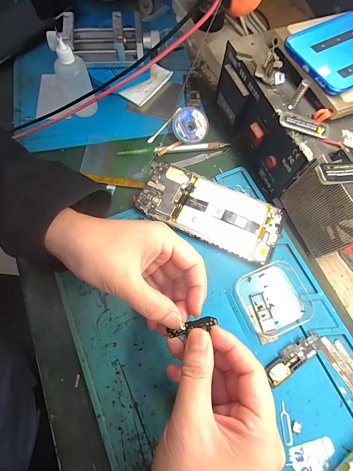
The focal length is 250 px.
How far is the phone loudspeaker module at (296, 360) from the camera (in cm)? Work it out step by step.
Edges: (268, 379), (319, 336)
Real span across the line of sight: about 6.4 cm
Span in pixels = sqrt((319 - 268)^2 + (379 - 336)^2) = 67 px
Distance from the camera = focal length * real span / span in pixels = 250 * 6.4 / 67 = 23.9 cm
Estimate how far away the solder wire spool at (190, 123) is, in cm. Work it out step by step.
Edges: (189, 106), (189, 144)
Real span across the line of sight: about 4.8 cm
Span in pixels = 144 - 106 = 38 px
Distance from the camera = focal length * real span / span in pixels = 250 * 4.8 / 38 = 31.6 cm
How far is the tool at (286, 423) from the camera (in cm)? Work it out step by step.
Edges: (282, 400), (289, 446)
Real span across the line of sight: about 4.1 cm
Span in pixels = sqrt((289 - 282)^2 + (446 - 400)^2) = 47 px
Distance from the camera = focal length * real span / span in pixels = 250 * 4.1 / 47 = 21.8 cm
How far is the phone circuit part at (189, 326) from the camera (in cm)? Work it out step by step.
Edges: (168, 335), (218, 321)
Real span across the line of sight: about 4.1 cm
Span in pixels = sqrt((218 - 168)^2 + (335 - 321)^2) = 52 px
Distance from the camera = focal length * real span / span in pixels = 250 * 4.1 / 52 = 19.7 cm
